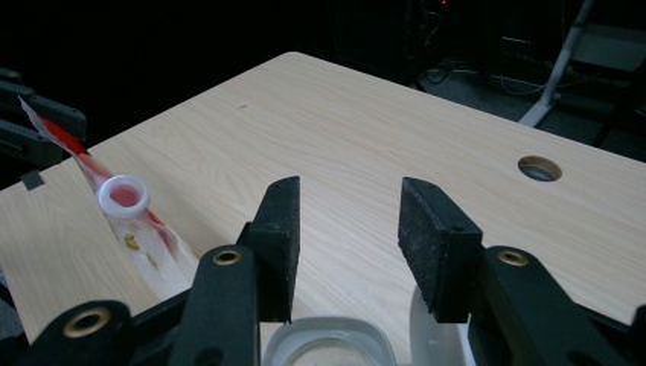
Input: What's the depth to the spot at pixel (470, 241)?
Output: 2.8 in.
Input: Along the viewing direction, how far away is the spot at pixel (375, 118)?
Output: The camera is 20.6 in from the spot at pixel (375, 118).
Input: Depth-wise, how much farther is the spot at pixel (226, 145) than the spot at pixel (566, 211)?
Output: I'd say 5.2 in.
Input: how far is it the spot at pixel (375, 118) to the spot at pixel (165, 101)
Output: 34.3 in
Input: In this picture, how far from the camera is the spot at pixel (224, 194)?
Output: That's 16.8 in.
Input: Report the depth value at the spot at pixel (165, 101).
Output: I'd say 43.9 in.
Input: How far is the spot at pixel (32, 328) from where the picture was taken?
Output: Approximately 12.4 in.
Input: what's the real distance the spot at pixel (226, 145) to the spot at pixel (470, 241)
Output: I'd say 18.5 in.
